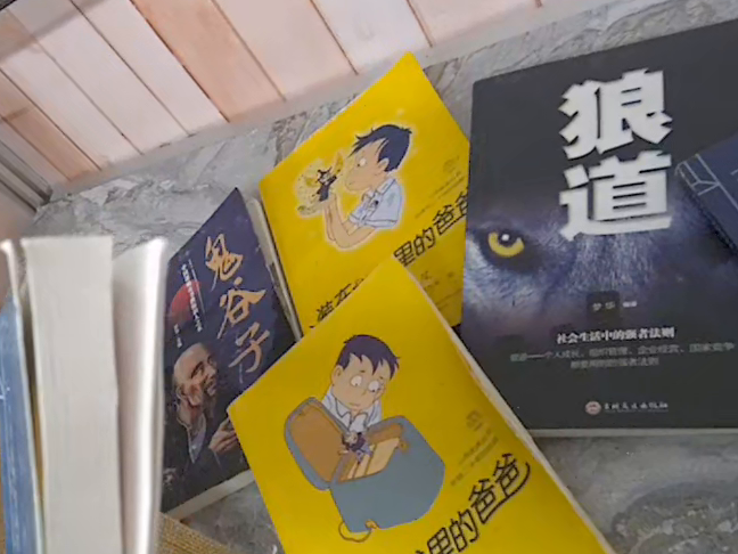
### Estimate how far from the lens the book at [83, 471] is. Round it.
approx. 0.08 metres

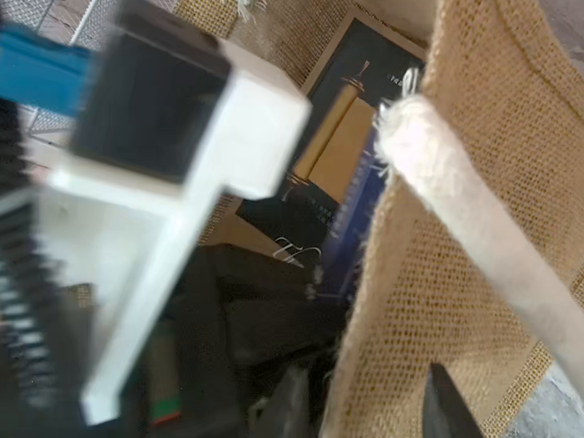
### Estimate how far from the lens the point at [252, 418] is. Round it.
approx. 0.11 metres

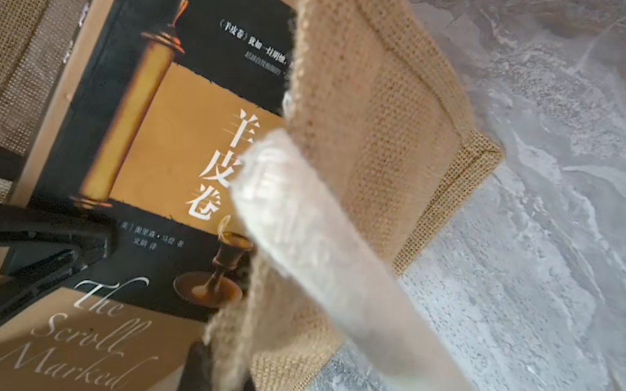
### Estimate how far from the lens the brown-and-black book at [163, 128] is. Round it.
approx. 0.14 metres

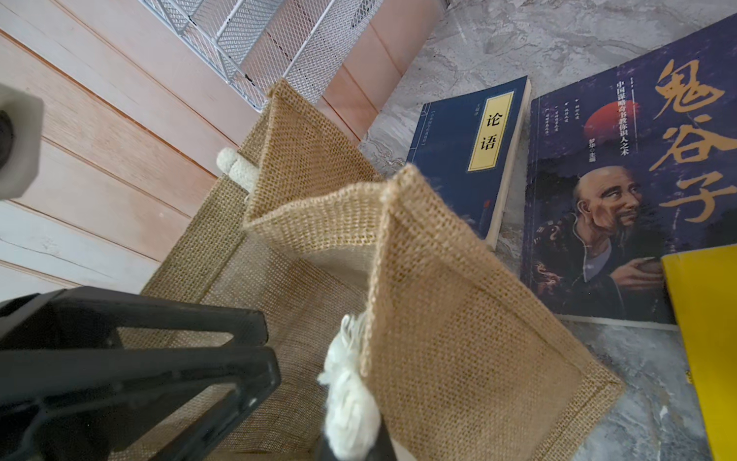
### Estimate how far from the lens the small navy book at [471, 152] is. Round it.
approx. 0.37 metres

